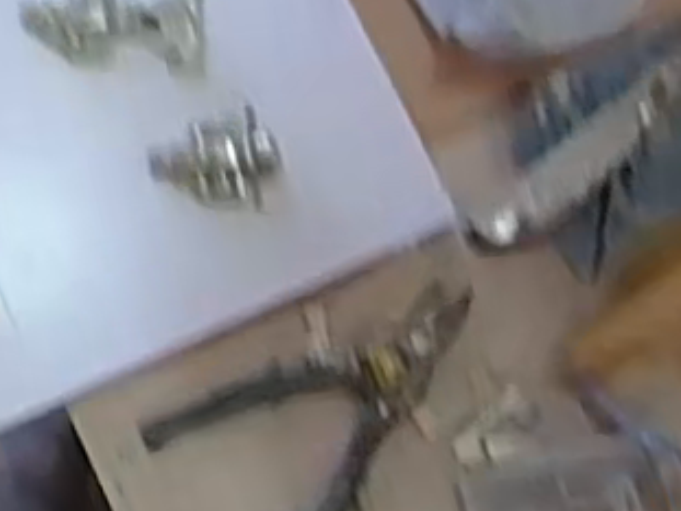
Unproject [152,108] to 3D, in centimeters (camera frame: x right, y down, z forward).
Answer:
(-12.5, -9.7, 91.2)

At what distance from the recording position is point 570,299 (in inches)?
40.18

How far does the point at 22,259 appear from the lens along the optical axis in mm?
895

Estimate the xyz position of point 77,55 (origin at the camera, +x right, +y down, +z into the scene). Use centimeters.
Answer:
(-17.5, -13.3, 91.2)

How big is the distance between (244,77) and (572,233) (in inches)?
10.04

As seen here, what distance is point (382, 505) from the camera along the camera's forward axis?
93.8 cm

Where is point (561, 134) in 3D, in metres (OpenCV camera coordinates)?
(0.152, -0.085, 0.997)

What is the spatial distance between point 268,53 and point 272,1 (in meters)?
0.04

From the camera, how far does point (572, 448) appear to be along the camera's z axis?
0.99 meters

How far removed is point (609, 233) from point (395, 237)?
165mm

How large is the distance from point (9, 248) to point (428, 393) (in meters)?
0.29

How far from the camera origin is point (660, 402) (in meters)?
1.02

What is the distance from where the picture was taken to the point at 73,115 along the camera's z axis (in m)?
0.90

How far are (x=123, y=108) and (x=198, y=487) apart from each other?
25.6 centimetres

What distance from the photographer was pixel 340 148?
933 mm

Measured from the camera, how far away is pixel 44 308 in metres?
0.90

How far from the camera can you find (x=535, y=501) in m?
0.93
